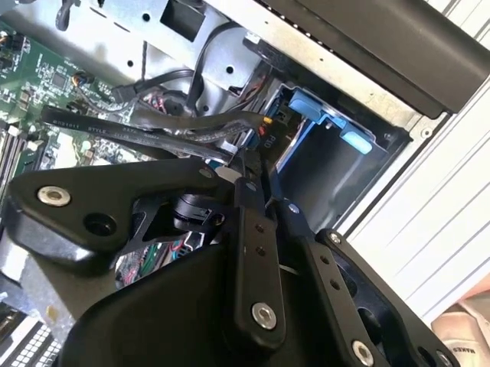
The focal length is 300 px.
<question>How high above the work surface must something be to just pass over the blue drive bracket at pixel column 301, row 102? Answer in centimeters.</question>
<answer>Roughly 16.0 cm.</answer>
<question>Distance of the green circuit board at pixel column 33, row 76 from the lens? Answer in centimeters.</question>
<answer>Roughly 28.1 cm.</answer>
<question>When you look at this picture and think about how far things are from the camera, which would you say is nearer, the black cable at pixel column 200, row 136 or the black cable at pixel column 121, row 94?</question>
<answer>The black cable at pixel column 200, row 136.</answer>
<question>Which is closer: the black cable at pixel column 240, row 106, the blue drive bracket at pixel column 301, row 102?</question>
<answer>The blue drive bracket.</answer>
